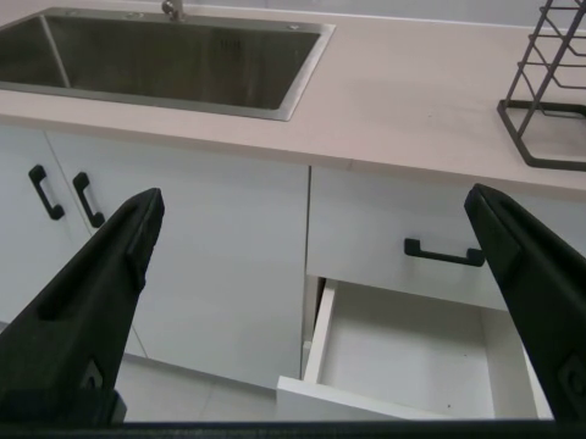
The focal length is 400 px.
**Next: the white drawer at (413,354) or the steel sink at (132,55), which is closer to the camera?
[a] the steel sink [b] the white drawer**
b

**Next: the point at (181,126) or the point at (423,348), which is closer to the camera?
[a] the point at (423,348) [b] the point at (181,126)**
b

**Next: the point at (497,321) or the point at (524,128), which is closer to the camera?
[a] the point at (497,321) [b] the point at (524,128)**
b

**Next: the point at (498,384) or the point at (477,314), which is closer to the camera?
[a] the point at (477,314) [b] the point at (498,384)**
b

